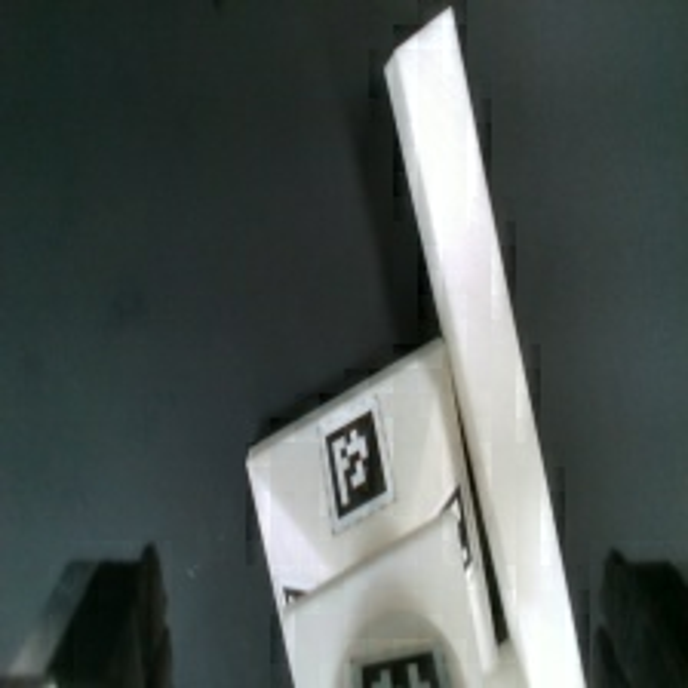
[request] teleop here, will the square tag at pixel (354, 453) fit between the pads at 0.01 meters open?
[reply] no
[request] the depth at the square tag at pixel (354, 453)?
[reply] 191 millimeters
